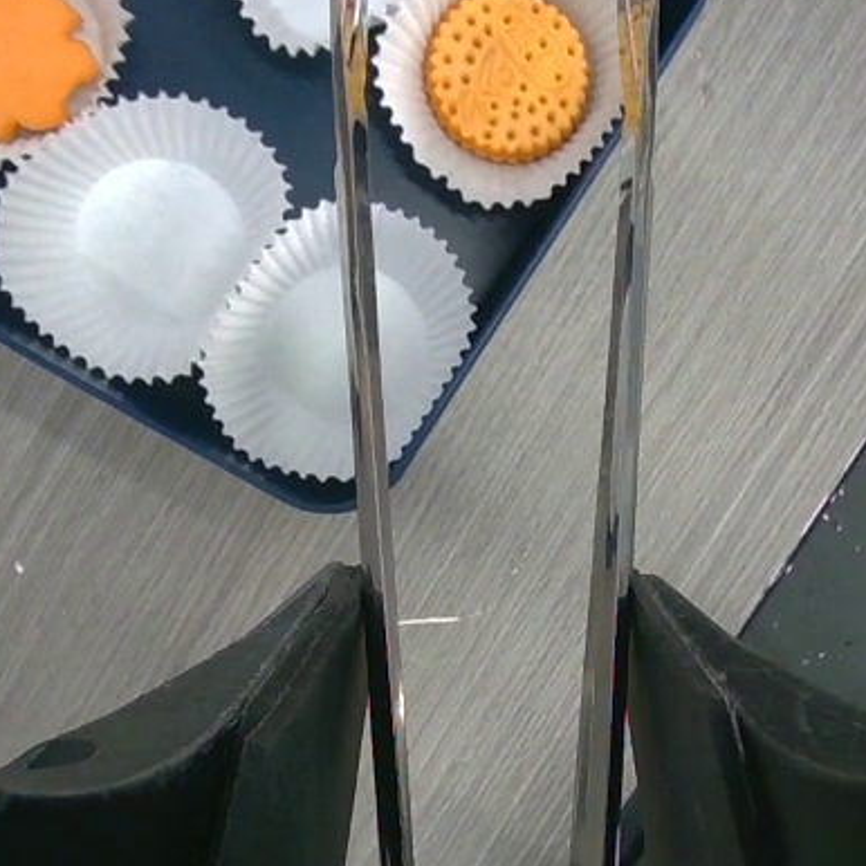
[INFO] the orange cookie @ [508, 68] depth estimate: 25.4 cm
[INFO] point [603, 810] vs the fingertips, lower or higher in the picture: lower
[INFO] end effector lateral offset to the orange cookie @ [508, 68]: right 0.3 cm
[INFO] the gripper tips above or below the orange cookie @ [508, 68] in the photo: below
